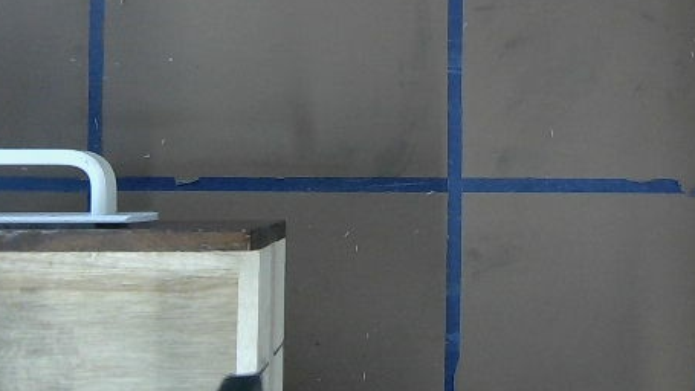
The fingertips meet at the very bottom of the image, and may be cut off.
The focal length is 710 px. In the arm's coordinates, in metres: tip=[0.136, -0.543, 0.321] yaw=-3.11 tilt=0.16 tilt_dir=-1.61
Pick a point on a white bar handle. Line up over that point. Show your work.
White bar handle: pixel (98, 170)
Spot straight below the gripper: (439, 237)
Error right in the picture ≈ -0.159 m
Error up in the picture ≈ 0.050 m
Picture right, in the arm's axes = (cos(yaw), sin(yaw)) = (cos(-3.11), sin(-3.11)) = (-1.000, -0.032)
Picture up, in the arm's axes = (-sin(yaw), cos(yaw)) = (0.032, -1.000)
Move = error right · picture right + error up · picture up = -0.159 · (-1.000, -0.032) + 0.050 · (0.032, -1.000) = (0.161, -0.045) m
New position = tip + move = (0.136, -0.543) + (0.161, -0.045) = (0.297, -0.588) m
Distance to move = √(0.161² + (-0.045)²) = 0.167 m
Lined up already (within 0.02 m)? 0.167 ≥ 0.02, so no
